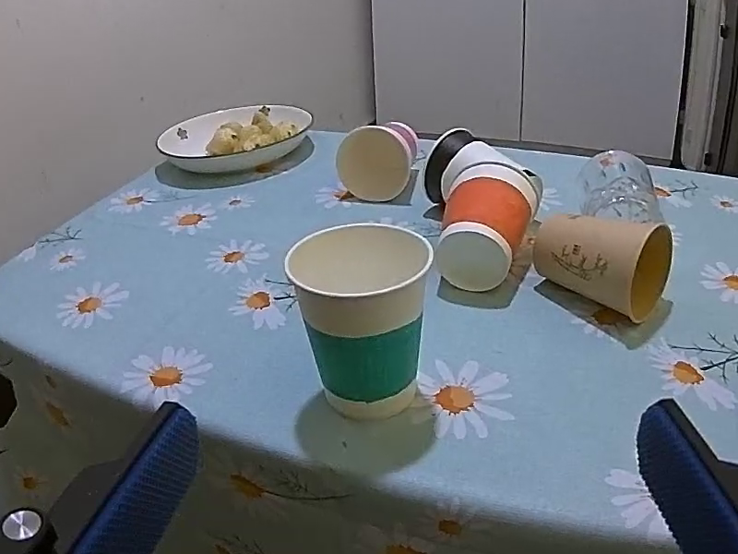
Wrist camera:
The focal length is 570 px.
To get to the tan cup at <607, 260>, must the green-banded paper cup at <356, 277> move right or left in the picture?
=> right
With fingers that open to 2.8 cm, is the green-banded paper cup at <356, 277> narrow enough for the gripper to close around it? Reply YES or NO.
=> NO
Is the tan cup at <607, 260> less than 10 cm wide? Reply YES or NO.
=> YES
